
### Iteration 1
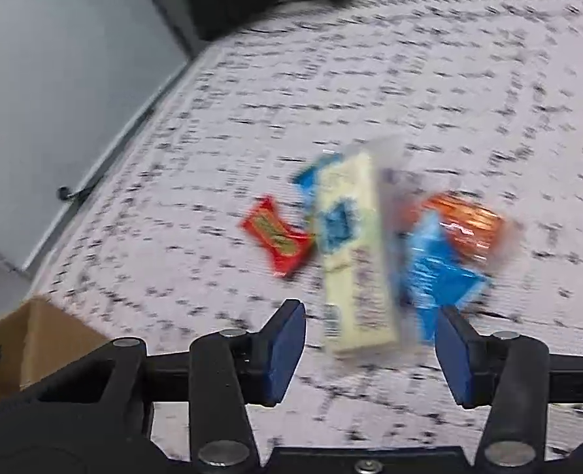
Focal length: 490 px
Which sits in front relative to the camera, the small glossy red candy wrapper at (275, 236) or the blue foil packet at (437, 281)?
The blue foil packet is the nearer one.
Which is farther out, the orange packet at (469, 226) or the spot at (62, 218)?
I'd go with the spot at (62, 218).
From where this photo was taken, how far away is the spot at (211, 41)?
I'd estimate 60.3cm.
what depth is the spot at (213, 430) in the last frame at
Somewhere near 6.7cm.

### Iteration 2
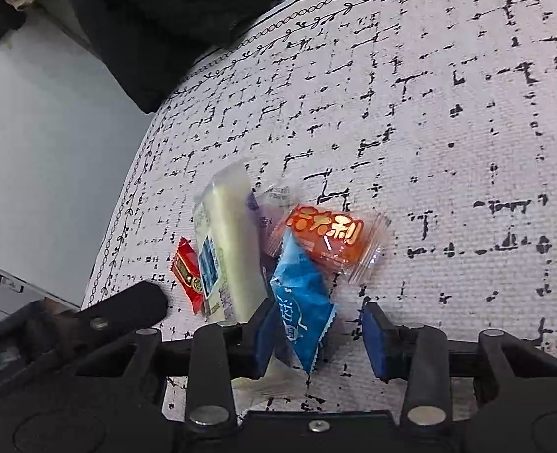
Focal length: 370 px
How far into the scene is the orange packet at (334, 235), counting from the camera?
Looks like 17.4cm.
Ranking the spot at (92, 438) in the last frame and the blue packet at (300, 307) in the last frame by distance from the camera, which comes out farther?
That would be the blue packet at (300, 307) in the last frame.
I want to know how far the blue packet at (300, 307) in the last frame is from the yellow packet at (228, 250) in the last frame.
5.4cm
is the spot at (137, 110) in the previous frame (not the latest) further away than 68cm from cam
Yes
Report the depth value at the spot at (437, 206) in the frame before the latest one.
It's about 26.5cm away.
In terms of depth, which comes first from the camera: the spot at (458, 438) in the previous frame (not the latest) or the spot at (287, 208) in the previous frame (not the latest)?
the spot at (458, 438) in the previous frame (not the latest)
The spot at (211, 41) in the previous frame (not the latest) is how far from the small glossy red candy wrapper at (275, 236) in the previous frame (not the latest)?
~38.4cm
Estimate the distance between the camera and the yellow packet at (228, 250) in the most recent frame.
I'd estimate 19.4cm.
